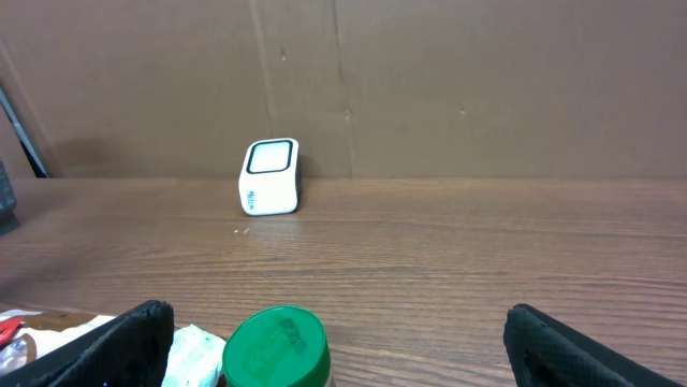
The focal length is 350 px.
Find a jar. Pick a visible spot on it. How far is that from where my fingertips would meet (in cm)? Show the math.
Where the fingertips would meet: pixel (339, 320), depth ≈ 9.5 cm
Jar: pixel (275, 356), depth ≈ 21.2 cm
Forward = object depth − fingertip depth = 21.2 − 9.5 = 11.7 cm
Right of the fingertips ≈ -4.0 cm
Down from the fingertips ≈ 6.5 cm
Straight-line distance = √(forward² + right² + down²) = √(11.7² + (-4.0)² + 6.5²) = 14.0 cm
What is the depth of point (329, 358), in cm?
22.0
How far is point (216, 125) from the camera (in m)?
0.694
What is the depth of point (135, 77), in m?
0.698
